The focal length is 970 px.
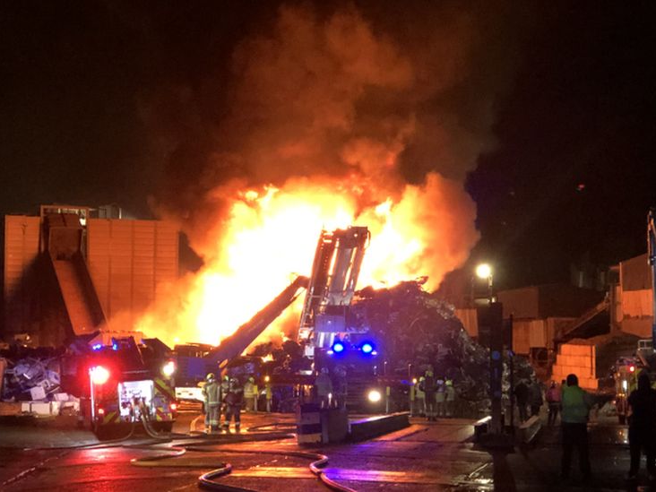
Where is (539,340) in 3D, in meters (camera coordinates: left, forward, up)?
(-12.54, 57.50, -5.62)

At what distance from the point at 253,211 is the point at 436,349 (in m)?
11.6

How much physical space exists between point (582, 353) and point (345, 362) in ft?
69.3

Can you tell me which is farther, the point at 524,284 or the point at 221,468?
the point at 524,284

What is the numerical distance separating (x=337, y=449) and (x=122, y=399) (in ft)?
18.6

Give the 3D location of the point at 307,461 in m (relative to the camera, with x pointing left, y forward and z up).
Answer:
(0.34, 16.14, -3.59)

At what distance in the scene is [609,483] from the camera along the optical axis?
1360 centimetres

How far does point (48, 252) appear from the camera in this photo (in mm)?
47560

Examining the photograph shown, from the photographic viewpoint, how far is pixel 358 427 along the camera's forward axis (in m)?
20.1

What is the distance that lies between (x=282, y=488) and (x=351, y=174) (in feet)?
93.6

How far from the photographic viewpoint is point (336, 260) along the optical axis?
31779 mm

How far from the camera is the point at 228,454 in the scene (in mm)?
17201

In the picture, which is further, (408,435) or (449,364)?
(449,364)

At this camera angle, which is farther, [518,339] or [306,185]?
[518,339]

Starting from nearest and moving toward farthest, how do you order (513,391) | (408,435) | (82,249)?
(408,435)
(513,391)
(82,249)

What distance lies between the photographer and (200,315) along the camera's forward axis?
147ft

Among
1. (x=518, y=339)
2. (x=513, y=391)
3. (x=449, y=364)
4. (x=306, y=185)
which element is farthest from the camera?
(x=518, y=339)

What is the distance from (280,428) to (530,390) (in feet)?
27.0

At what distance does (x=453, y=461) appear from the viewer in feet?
53.1

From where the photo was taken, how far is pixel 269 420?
2653 centimetres

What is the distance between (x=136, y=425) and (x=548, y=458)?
9349mm

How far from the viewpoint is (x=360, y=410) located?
30.0 meters

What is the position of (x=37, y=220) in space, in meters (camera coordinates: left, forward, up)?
(14.61, 48.29, 1.26)
